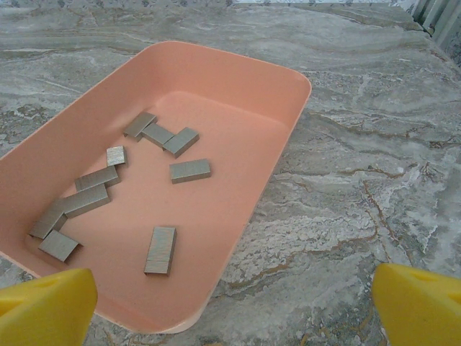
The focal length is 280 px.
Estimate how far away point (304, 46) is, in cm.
30.5
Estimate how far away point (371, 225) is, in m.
0.172
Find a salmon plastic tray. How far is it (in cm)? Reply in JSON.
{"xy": [243, 102], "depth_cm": 23.3}
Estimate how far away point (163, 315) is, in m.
0.139
